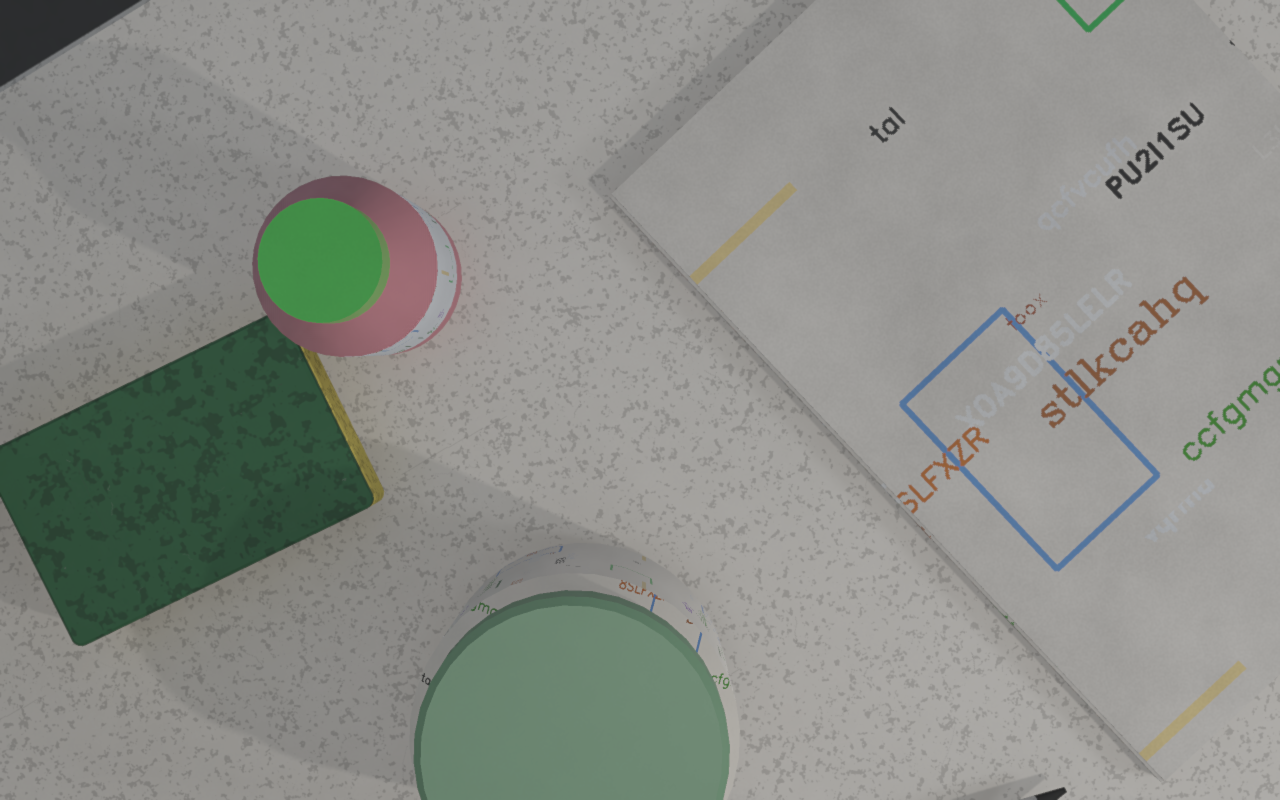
- In the actual world, the bottle near x=355, y=269 is how far from the sponge near x=183, y=478?
A. 11.3cm B. 40.2cm C. 21.3cm
- A
- Does the sponge near x=183, y=478 appear deeper in the image than the bottle near x=355, y=269?
A. No B. Yes
- B
- What is the distance between the camera and the spot at pixel x=671, y=244?
A. 25.3cm B. 51.9cm C. 12.3cm D. 6.0cm
- B
- How far does the spot at pixel x=1217, y=626 lie from the point of view of this shot?
A. 52.2cm B. 113.6cm
- A
- how far the spot at pixel x=1240, y=97 from the spot at pixel x=683, y=741
A. 25.2cm B. 15.3cm C. 41.4cm
- A
